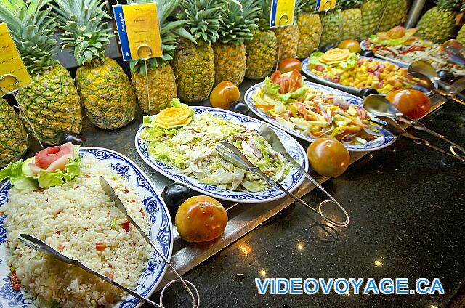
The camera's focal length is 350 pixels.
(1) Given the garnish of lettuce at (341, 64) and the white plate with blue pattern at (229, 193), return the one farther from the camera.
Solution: The garnish of lettuce is further away.
